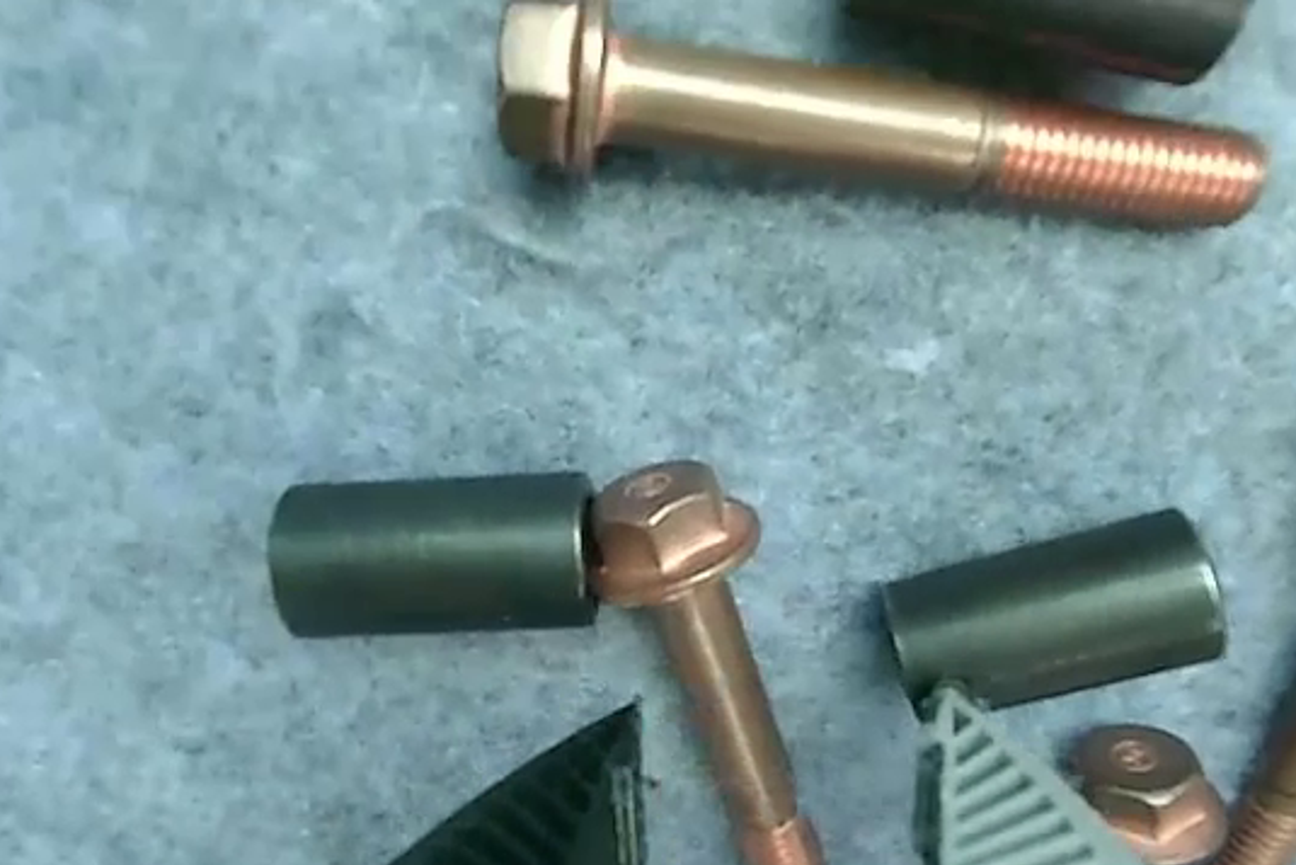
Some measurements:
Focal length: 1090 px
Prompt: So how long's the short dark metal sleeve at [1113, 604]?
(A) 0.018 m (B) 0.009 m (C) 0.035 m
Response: C

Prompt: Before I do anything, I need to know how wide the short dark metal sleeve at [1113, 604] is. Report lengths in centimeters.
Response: 1.7 cm

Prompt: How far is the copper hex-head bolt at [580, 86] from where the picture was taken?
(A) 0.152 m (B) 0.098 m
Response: B

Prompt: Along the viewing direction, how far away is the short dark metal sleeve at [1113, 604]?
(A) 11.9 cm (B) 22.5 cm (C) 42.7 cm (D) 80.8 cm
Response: A

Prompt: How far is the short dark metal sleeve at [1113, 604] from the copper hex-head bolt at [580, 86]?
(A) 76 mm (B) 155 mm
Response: A

